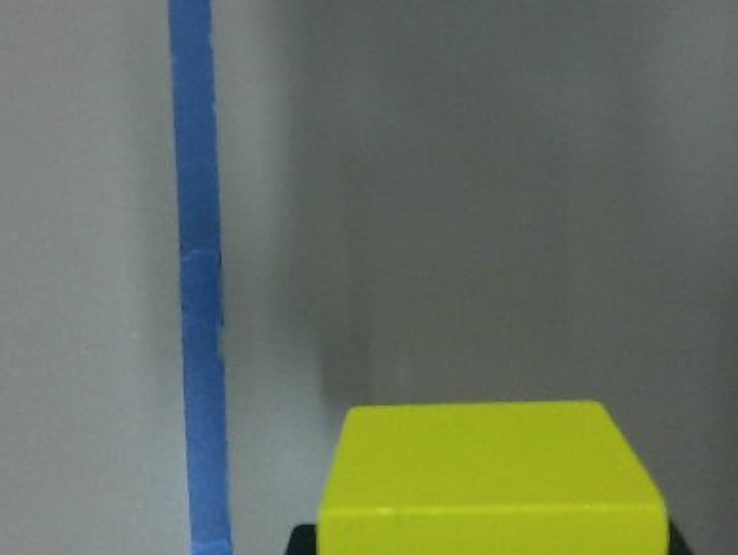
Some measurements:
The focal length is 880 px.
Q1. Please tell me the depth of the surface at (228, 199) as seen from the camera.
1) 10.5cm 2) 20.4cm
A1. 2

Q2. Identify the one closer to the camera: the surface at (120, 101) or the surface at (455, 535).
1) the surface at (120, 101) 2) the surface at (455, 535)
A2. 2

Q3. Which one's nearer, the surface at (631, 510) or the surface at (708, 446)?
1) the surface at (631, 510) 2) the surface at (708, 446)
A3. 1

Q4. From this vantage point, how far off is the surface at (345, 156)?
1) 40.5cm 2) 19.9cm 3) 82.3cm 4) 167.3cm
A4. 2

